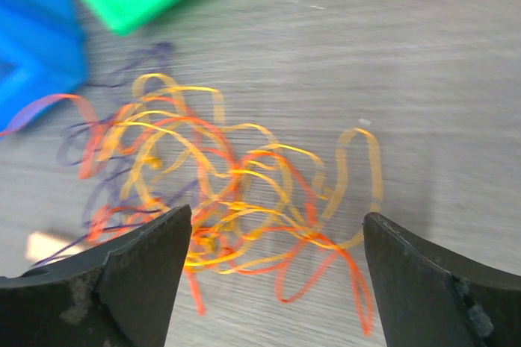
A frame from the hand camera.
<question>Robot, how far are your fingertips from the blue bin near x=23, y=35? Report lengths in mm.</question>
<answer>Looks like 273 millimetres.</answer>
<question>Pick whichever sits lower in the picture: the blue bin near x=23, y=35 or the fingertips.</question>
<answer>In the picture, the fingertips appear lower than the blue bin near x=23, y=35.</answer>
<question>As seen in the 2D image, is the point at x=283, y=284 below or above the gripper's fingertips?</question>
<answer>The point at x=283, y=284 appears below the gripper's fingertips in the 2D image.</answer>
